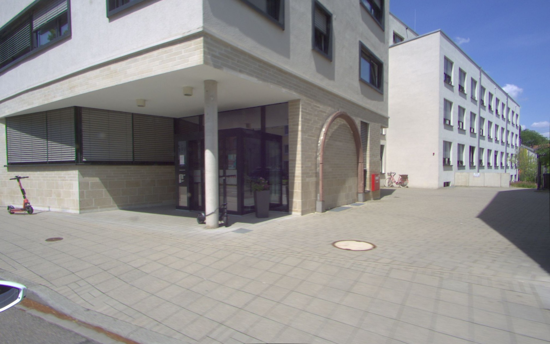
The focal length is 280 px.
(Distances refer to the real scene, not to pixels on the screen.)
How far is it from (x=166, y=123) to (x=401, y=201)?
10.9m

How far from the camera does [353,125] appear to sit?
10902 millimetres

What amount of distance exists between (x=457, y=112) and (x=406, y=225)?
2056 cm

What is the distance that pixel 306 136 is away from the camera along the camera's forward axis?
8.45 metres

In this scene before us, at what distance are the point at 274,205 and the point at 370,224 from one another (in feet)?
12.2

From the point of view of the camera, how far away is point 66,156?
940 cm

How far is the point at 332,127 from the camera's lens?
9.81 metres

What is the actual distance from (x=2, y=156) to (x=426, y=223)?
1544 centimetres

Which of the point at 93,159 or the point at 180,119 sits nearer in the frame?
the point at 93,159

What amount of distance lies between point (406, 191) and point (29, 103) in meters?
19.3

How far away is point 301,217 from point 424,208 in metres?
5.30

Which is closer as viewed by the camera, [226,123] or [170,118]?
[170,118]

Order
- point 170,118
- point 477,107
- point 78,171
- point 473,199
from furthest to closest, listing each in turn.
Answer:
point 477,107 > point 473,199 > point 170,118 > point 78,171

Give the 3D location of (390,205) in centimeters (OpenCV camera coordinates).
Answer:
(450, 106, 1101)

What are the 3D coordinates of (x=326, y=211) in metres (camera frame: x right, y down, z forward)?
(1.65, 1.07, 9.05)

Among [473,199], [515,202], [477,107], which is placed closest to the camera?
[515,202]

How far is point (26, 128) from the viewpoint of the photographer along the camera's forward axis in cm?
1024

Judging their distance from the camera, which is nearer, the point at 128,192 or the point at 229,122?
the point at 128,192

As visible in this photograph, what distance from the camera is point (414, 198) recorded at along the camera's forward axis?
1424 cm

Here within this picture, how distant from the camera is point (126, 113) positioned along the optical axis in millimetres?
10044

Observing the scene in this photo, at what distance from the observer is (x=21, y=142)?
34.8 feet

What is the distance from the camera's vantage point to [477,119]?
27.4m

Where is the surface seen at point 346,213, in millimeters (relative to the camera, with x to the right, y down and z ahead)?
(2244, 1088, 8836)
